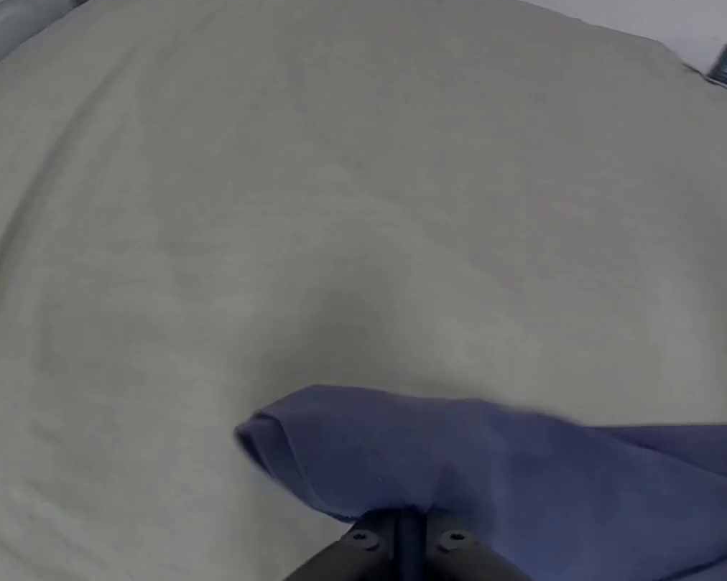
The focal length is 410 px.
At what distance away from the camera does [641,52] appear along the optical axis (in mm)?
688

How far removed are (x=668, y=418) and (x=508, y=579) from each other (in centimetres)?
26.2

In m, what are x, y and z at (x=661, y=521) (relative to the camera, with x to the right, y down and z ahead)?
(0.185, 0.143, 0.180)

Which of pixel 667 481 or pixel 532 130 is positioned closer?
pixel 667 481

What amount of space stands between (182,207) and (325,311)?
151 mm

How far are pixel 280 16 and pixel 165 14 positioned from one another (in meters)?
0.232

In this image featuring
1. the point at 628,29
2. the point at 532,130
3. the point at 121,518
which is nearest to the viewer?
the point at 121,518

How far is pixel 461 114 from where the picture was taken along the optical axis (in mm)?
395

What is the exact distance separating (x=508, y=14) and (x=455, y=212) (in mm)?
627

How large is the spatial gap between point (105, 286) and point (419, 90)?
14.23 inches

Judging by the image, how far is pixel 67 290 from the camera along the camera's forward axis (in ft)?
0.857

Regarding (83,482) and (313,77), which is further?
(313,77)

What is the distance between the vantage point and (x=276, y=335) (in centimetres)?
25.2

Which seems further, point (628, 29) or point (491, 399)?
point (628, 29)

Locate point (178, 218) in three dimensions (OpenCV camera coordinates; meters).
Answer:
(-0.145, -0.058, 0.300)

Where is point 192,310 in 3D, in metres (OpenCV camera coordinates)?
(-0.114, 0.011, 0.258)

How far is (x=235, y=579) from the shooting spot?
173 millimetres

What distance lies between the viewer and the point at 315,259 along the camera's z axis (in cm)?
28.6

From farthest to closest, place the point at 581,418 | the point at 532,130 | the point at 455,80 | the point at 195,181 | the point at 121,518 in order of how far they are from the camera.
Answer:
the point at 455,80, the point at 532,130, the point at 195,181, the point at 581,418, the point at 121,518

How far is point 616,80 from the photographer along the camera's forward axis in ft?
1.750

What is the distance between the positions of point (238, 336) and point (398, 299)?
0.352 ft

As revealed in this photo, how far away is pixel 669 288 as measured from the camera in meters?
0.297

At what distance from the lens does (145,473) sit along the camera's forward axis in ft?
0.656
